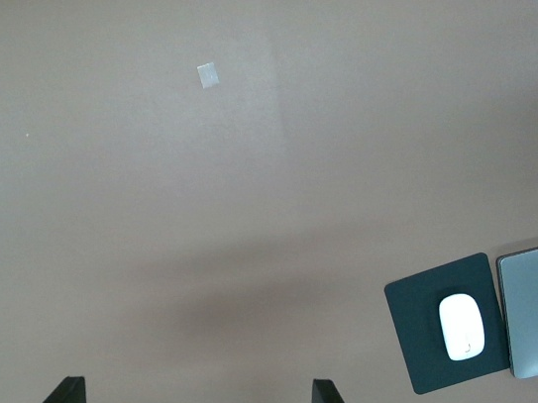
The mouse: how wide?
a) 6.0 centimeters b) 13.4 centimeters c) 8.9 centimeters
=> a
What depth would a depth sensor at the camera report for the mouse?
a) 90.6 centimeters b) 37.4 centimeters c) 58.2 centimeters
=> c
